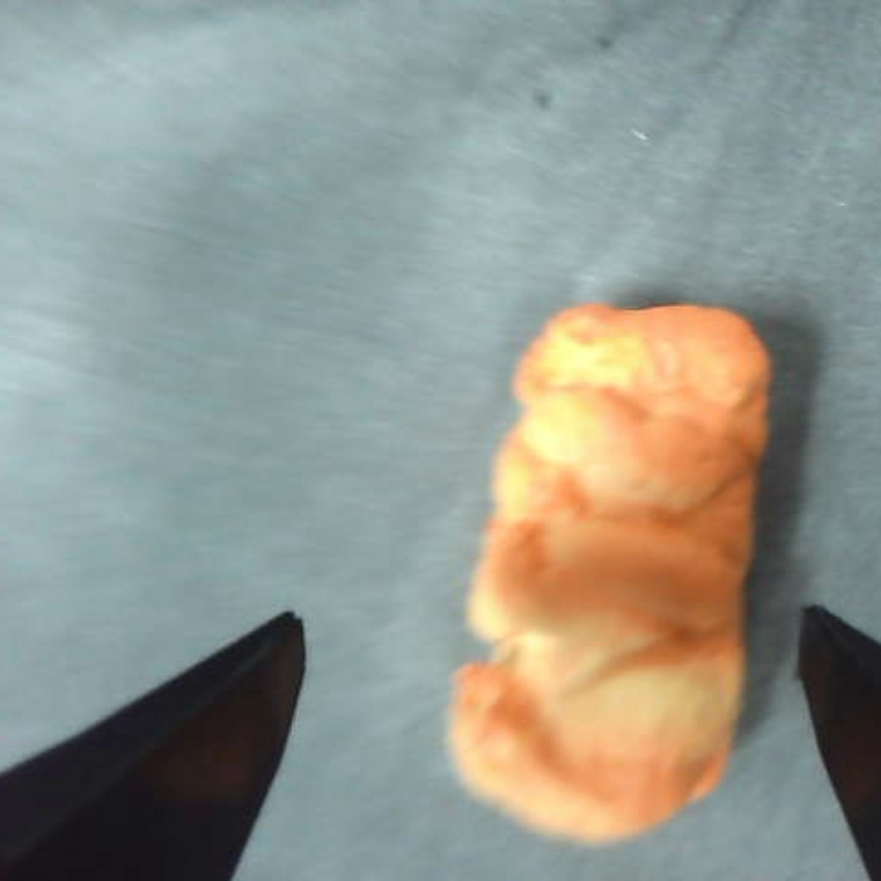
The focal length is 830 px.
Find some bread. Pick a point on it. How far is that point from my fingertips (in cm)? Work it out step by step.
Where the fingertips would meet: at (557, 636), depth ≈ 12.3 cm
Bread: at (617, 560), depth ≈ 16.5 cm
Forward = object depth - fingertip depth = 16.5 - 12.3 = 4.2 cm
Right of the fingertips ≈ 1.2 cm
Down from the fingertips ≈ -0.5 cm
Straight-line distance = √(forward² + right² + down²) = √(4.2² + 1.2² + (-0.5)²) = 4.4 cm
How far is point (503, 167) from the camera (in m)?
0.231
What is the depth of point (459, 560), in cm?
20.9
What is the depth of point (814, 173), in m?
0.209
